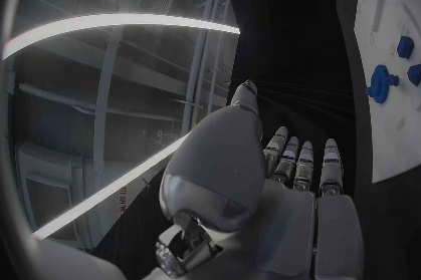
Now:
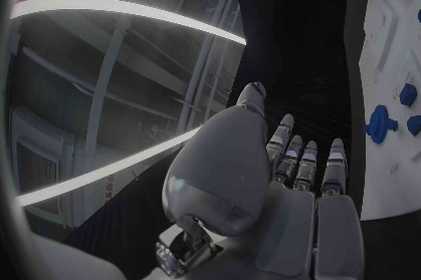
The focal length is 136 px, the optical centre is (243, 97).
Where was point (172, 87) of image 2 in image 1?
[171, 89]
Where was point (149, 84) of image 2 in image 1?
[148, 91]
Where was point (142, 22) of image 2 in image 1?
[133, 31]
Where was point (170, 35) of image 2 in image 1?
[163, 38]
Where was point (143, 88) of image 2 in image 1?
[143, 96]
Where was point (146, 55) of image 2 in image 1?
[141, 63]
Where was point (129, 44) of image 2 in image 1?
[123, 56]
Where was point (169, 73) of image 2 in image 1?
[167, 76]
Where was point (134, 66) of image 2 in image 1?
[131, 76]
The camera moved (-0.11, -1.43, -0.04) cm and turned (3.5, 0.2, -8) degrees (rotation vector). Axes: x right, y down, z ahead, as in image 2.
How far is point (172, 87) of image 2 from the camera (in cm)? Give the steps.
Match in image 1: (171, 89)
Lens distortion: too large to triangulate
Estimated depth: about 256.7 cm
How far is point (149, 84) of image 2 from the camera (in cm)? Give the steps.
Match in image 1: (148, 91)
Lens distortion: too large to triangulate
Estimated depth: about 218.1 cm
